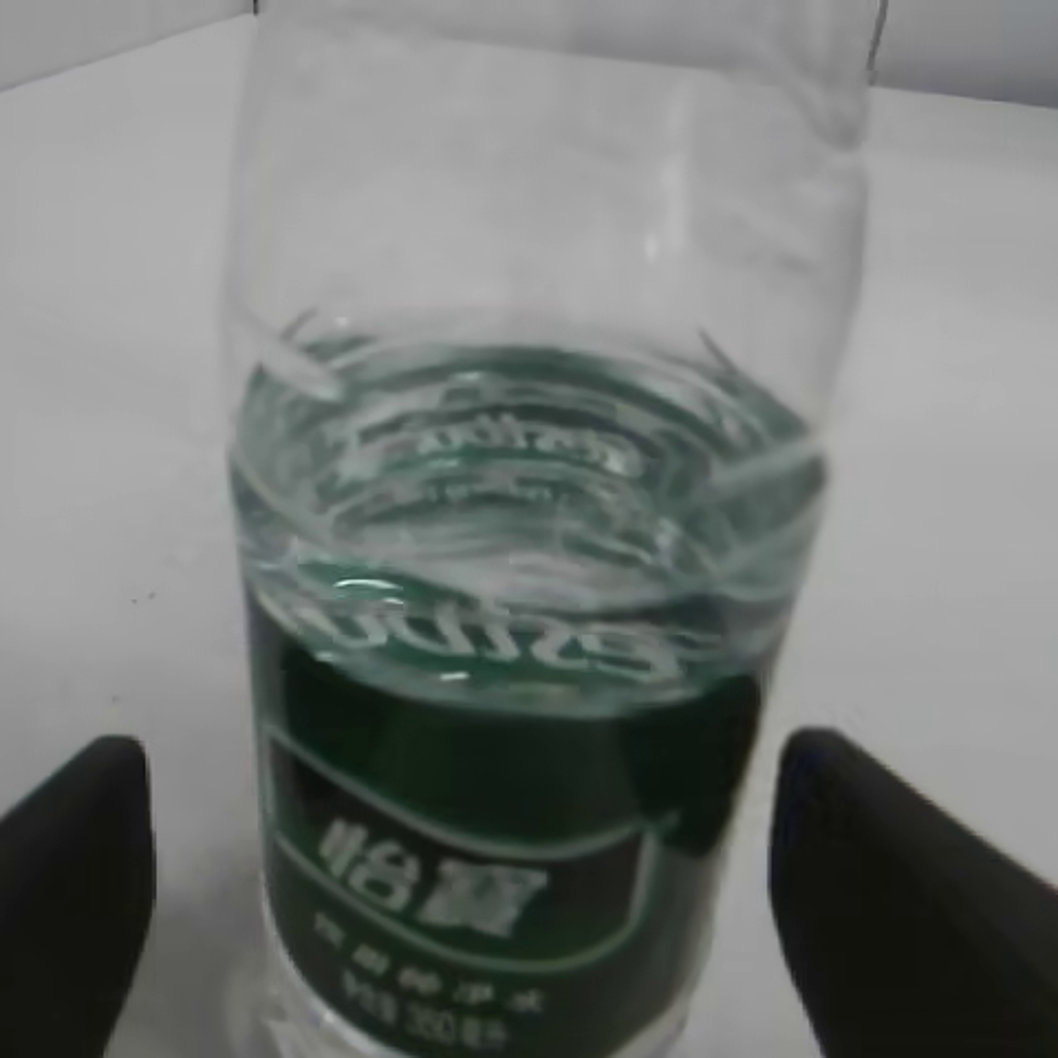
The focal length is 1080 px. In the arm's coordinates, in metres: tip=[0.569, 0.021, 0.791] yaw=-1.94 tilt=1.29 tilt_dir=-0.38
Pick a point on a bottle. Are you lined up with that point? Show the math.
Bottle: pixel (527, 662)
Where the gripper would land if lowered straight down: (444, 1037)
Gap right in the image ≈ 0.003 m
Gap up in the image ≈ -0.008 m, after correcting for the viewing angle (in raw pixels, the point is above the landing spot)
Image right, in the arm's axes = (cos(yaw), sin(yaw)) = (cos(-1.94), sin(-1.94)) = (-0.361, -0.933)
Image up, in the arm's axes = (-sin(yaw), cos(yaw)) = (0.933, -0.361)
Move = gap right × image right + gap up × image up = 0.003 × (-0.361, -0.933) + (-0.008) × (0.933, -0.361) = (-0.009, 0.000) m
Target = tip + move = (0.569, 0.021) + (-0.009, 0.000) = (0.560, 0.021) m
Distance to move = √((-0.009)² + 0.000²) = 0.009 m
Lined up (within 0.02 m)? 0.009 < 0.02, so yes
